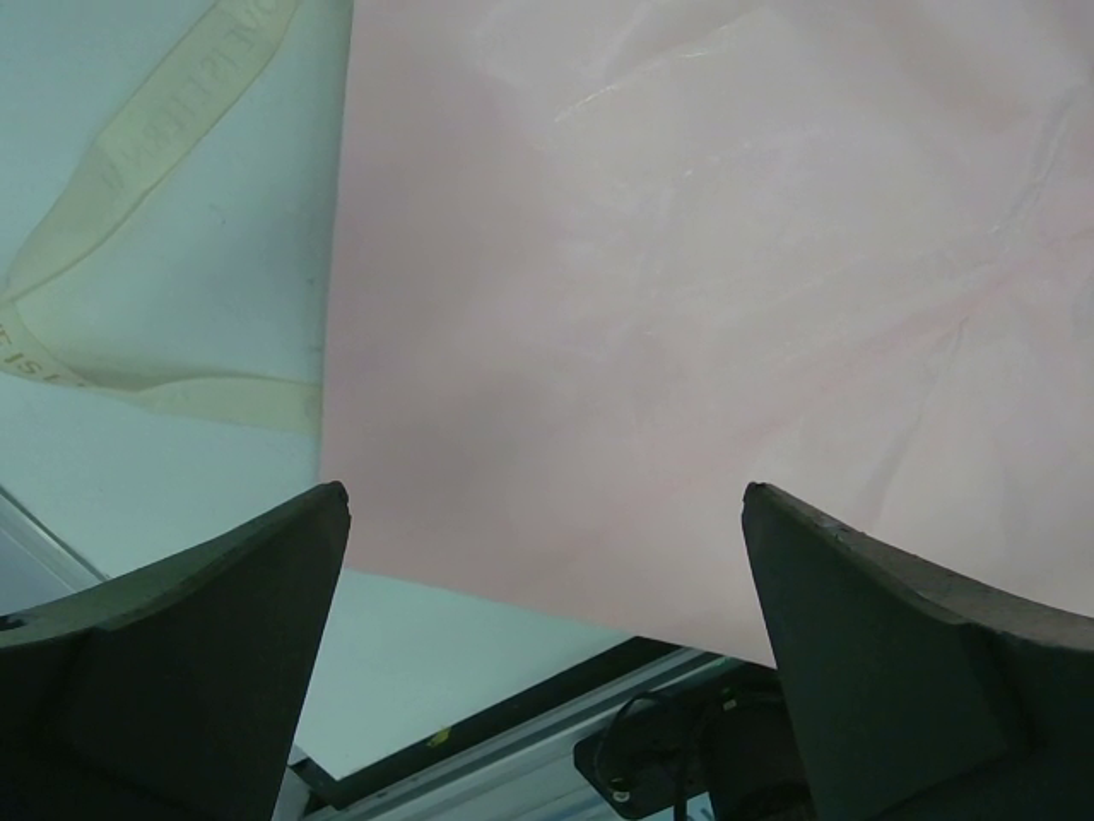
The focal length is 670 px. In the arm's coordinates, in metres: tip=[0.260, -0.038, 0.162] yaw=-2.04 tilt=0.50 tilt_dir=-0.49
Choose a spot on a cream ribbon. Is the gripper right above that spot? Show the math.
Cream ribbon: at (223, 55)
Spot straight below the gripper: (545, 331)
Error right in the image: about -0.116 m
Error up in the image: about 0.106 m
Image right, in the arm's axes = (cos(yaw), sin(yaw)) = (cos(-2.04), sin(-2.04)) = (-0.452, -0.892)
Image up, in the arm's axes = (-sin(yaw), cos(yaw)) = (0.892, -0.452)
Move = error right * image right + error up * image up = -0.116 * (-0.452, -0.892) + 0.106 * (0.892, -0.452) = (0.147, 0.056) m
New position = tip + move = (0.260, -0.038) + (0.147, 0.056) = (0.407, 0.018) m
Distance to move = sqrt(0.147^2 + 0.056^2) = 0.157 m
Lined up (within 0.02 m)? 0.157 >= 0.02, so no
